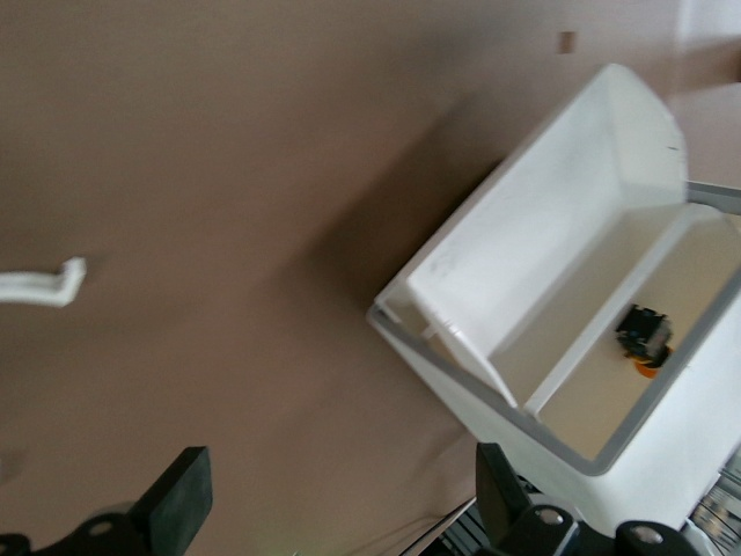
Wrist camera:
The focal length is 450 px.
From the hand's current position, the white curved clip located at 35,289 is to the left.
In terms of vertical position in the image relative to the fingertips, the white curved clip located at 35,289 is further up.
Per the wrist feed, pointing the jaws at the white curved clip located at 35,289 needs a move up.
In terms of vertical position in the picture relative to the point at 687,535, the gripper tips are further up.
